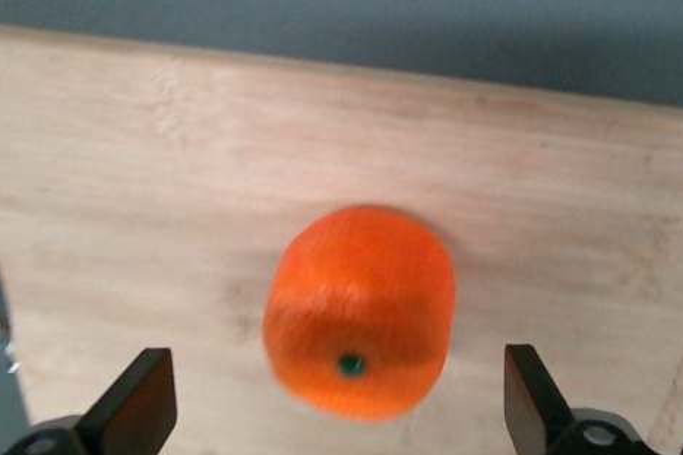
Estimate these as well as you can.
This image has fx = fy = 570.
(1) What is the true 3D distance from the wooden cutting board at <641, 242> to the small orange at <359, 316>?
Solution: Around 10.9 cm.
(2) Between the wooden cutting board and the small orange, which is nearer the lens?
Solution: The nearer one is the small orange.
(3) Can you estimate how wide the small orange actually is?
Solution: It measures about 6.0 cm.
